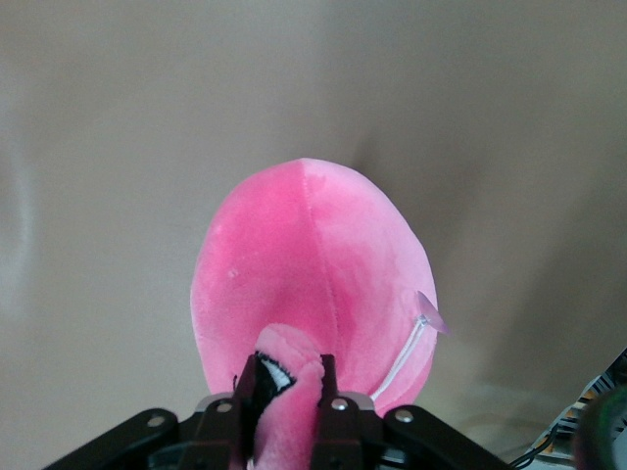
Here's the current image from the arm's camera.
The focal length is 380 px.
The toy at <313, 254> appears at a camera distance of 17.7 centimetres.
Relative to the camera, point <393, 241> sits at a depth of 19.2 centimetres.
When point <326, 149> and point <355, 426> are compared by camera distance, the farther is point <326, 149>.
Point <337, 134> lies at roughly 52.6 centimetres from the camera.
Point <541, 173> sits 56.6 centimetres from the camera.
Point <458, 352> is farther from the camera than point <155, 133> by 22.3 centimetres.
